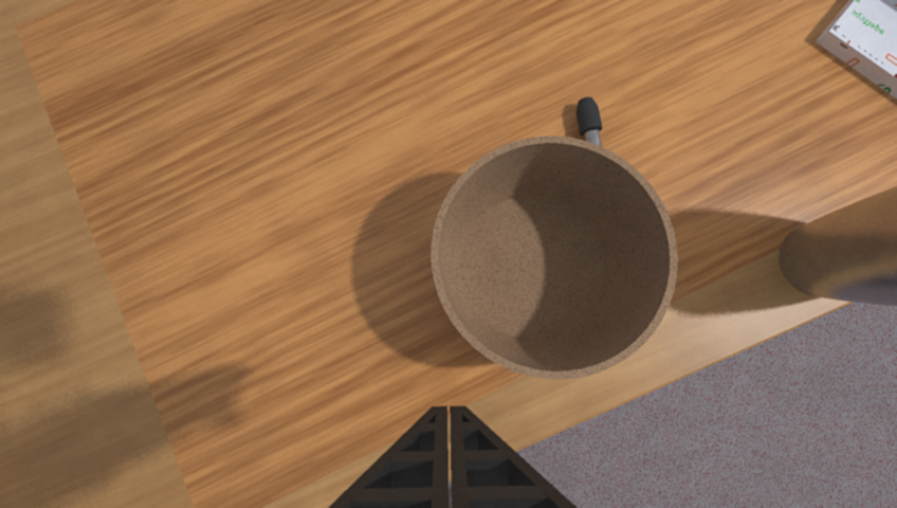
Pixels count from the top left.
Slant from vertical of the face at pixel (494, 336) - 20 degrees
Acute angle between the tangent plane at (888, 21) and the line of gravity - 90 degrees
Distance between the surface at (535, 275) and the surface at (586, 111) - 11.4cm
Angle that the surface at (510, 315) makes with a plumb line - 90 degrees
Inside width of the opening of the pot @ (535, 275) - 11.8cm
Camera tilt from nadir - 8 degrees
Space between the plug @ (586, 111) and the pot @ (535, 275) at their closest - 3.0cm
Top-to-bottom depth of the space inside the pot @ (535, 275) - 6.3cm
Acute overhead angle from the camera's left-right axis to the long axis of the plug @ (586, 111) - 82 degrees
